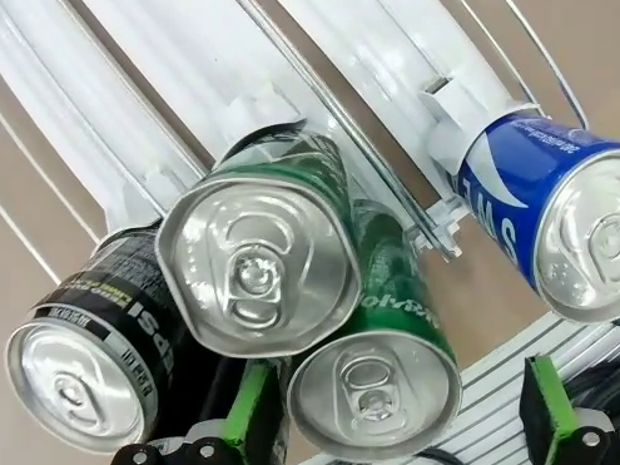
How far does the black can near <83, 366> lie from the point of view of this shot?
The black can near <83, 366> sits about 120 mm away.
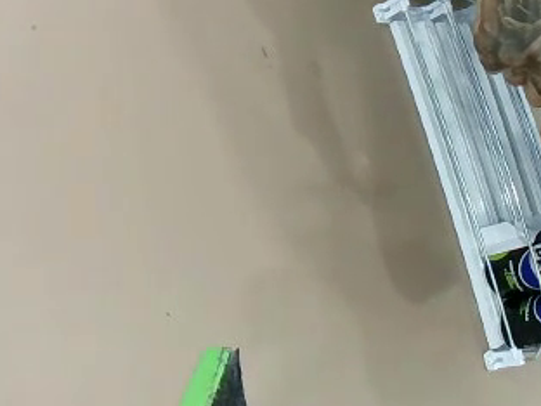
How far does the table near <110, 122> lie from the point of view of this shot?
The table near <110, 122> sits about 409 mm away.
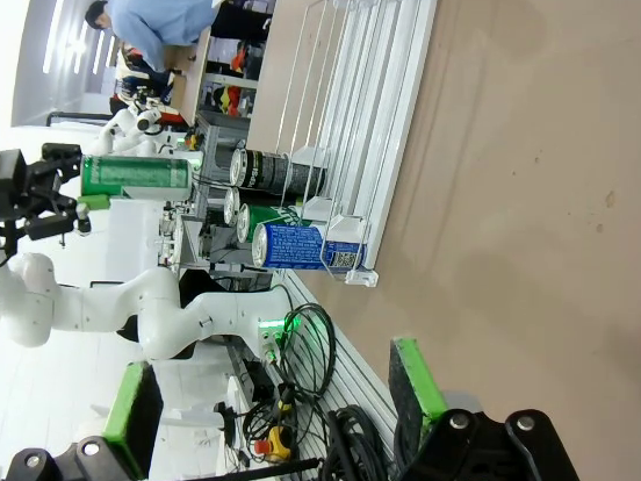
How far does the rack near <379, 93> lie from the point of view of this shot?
The rack near <379, 93> sits about 529 mm away.
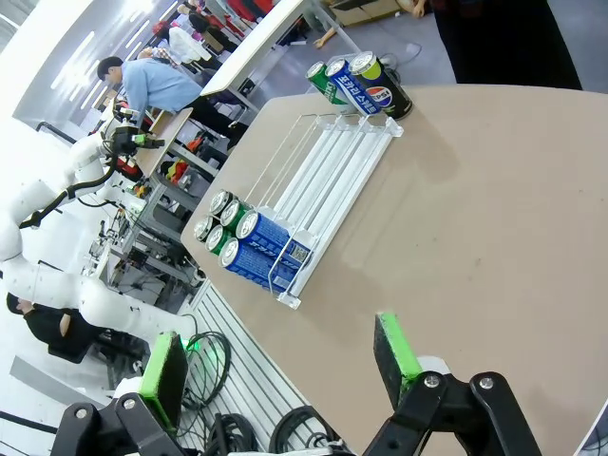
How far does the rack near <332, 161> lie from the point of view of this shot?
The rack near <332, 161> sits about 703 mm away.
